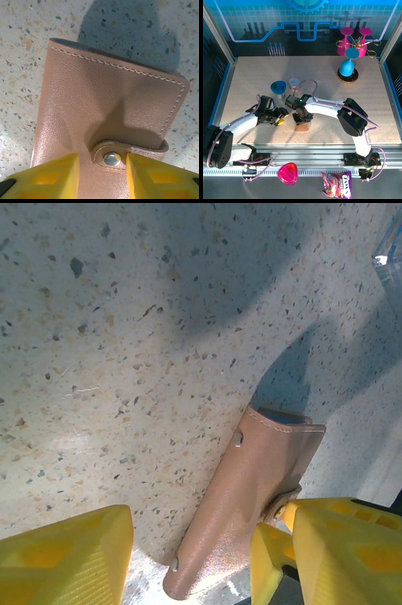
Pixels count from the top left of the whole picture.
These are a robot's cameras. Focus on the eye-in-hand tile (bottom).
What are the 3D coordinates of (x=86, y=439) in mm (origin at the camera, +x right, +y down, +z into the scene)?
(-38, 12, 108)

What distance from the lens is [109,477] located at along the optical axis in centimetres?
12.2

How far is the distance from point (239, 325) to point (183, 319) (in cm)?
2.9

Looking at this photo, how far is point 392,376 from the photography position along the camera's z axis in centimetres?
28.4

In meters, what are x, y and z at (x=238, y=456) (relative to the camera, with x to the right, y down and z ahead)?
(0.017, 0.024, 0.152)

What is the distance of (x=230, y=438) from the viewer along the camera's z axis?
0.529 ft

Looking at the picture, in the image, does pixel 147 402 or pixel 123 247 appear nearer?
pixel 123 247

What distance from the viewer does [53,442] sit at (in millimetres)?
100

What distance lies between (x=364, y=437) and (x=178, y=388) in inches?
9.86

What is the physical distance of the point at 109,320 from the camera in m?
0.094

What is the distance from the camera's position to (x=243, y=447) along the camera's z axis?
15.1 centimetres

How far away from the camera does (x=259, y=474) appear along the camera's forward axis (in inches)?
6.05

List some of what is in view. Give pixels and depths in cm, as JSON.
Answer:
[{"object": "card holder", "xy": [250, 480], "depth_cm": 15.2}]

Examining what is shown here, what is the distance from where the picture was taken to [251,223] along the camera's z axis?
11.1cm

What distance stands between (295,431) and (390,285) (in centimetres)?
11.5

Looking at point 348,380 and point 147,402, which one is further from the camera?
point 348,380

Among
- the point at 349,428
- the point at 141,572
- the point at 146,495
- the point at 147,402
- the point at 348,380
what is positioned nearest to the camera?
the point at 147,402

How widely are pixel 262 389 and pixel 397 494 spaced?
0.669 m
